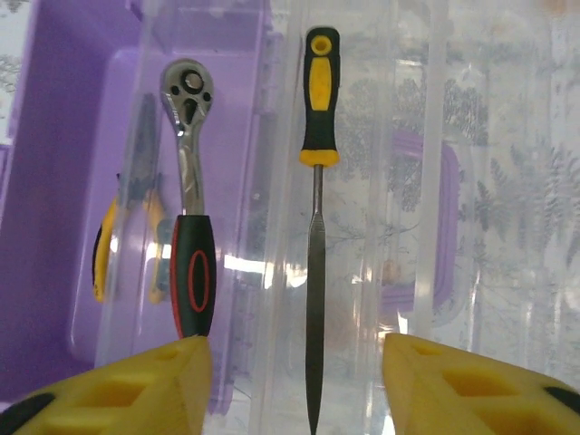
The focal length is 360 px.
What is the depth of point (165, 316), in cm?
26.4
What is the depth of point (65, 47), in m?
0.25
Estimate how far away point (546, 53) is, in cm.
26.2
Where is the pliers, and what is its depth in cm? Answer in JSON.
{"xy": [143, 180], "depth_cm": 27.0}
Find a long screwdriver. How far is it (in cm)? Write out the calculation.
Location: (319, 154)
Edges: (319, 27), (319, 414)
Size in the image = 414 - 27 = 387 px
Physical size ~ 16.2 cm
Depth = focal length * physical size / size in the image = 360 * 16.2 / 387 = 15.1 cm
